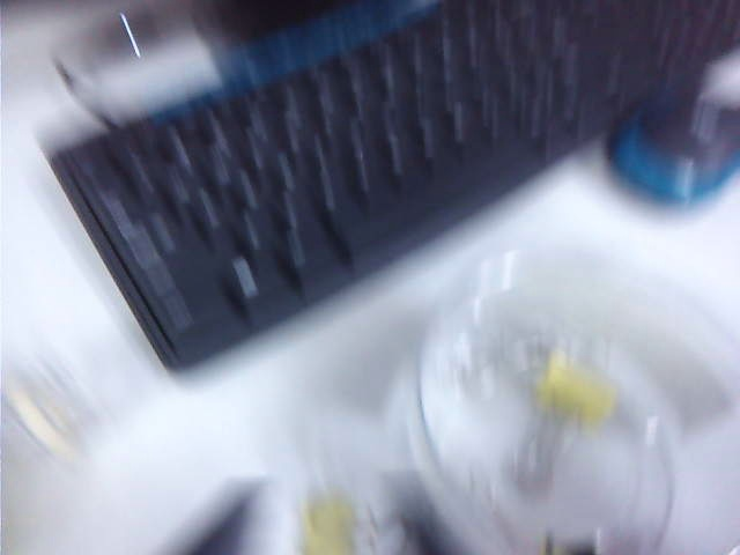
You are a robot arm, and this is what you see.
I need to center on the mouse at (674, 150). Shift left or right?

right

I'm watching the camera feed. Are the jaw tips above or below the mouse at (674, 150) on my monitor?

below

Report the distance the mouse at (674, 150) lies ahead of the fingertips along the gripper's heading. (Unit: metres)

0.174

